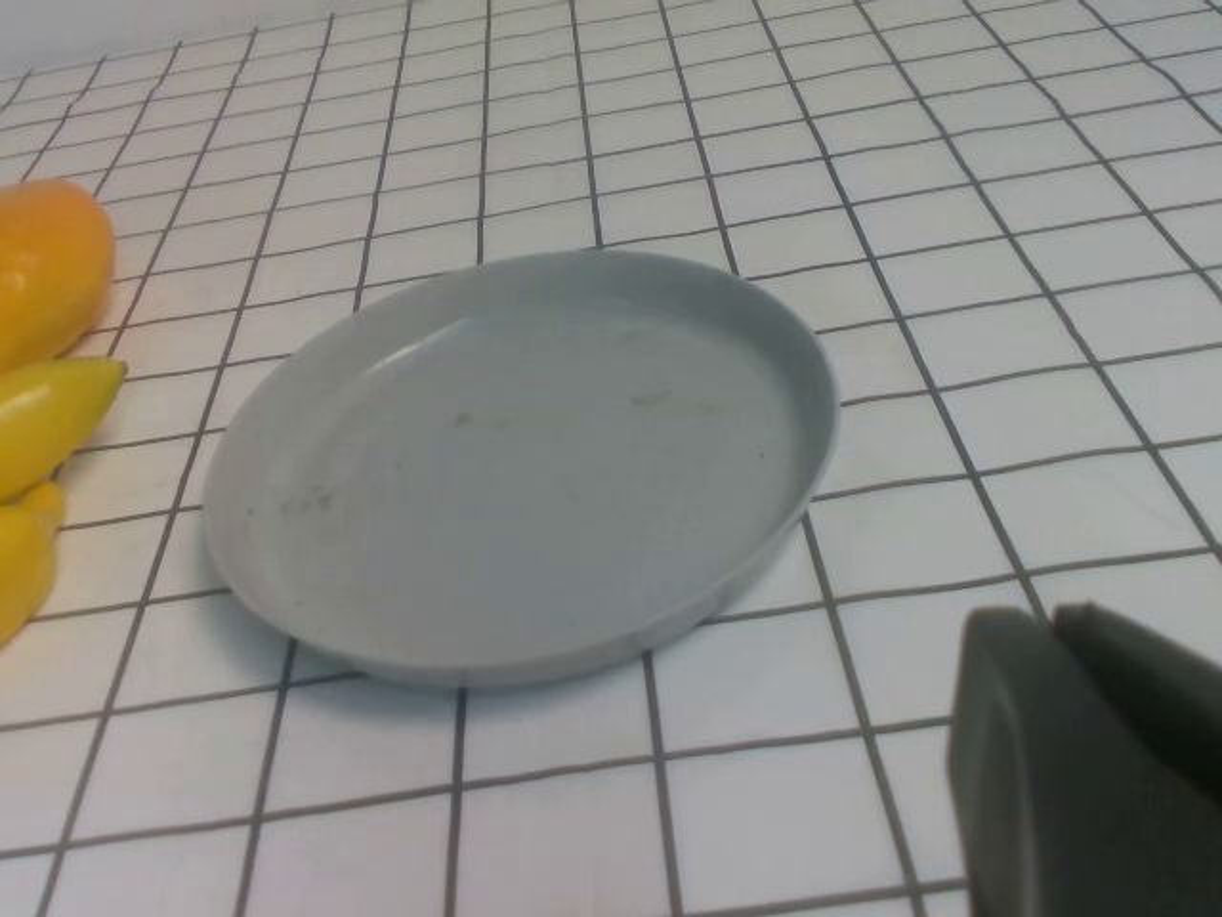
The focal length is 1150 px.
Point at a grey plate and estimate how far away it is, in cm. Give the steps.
Pixel: (514, 461)
Edges: (206, 544), (837, 399)
Size in pixels = √((837 − 206)² + (544 − 399)²) = 647 px
Physical size ≈ 18.7 cm
Distance = focal length × physical size ÷ size in pixels = 1150 × 18.7 ÷ 647 = 33.2 cm
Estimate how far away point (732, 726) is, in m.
0.277
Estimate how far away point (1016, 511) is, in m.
0.316
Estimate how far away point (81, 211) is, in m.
0.463
